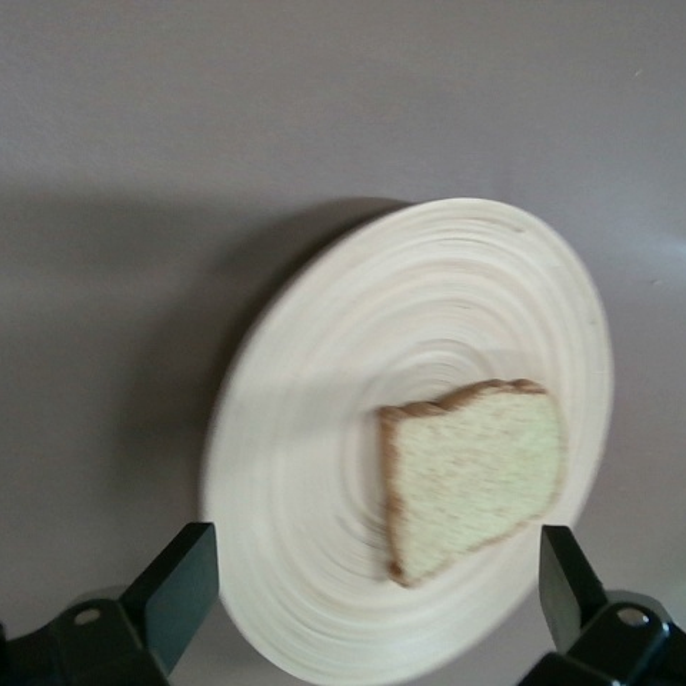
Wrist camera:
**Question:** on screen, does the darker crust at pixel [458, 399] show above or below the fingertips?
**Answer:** above

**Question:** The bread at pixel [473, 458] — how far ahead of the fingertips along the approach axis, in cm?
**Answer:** 19.9 centimetres

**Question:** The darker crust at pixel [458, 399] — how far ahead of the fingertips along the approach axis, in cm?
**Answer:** 19.6 centimetres

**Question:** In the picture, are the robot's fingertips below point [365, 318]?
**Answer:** yes

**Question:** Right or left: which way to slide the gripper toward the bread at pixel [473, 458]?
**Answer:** right

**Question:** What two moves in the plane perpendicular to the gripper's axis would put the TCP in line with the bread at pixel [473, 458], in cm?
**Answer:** right by 5.0 centimetres, down by 2.7 centimetres

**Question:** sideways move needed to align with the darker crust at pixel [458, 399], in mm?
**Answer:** right by 39 millimetres

